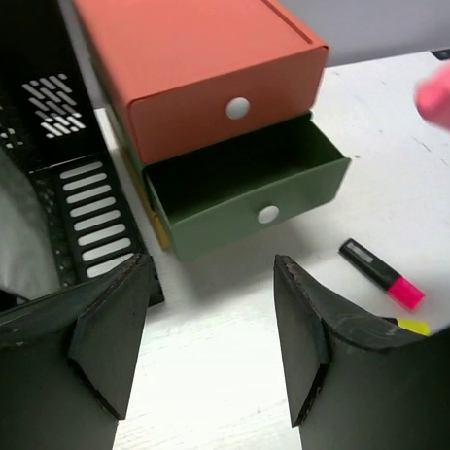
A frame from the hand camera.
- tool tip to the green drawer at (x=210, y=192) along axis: 8.1 in
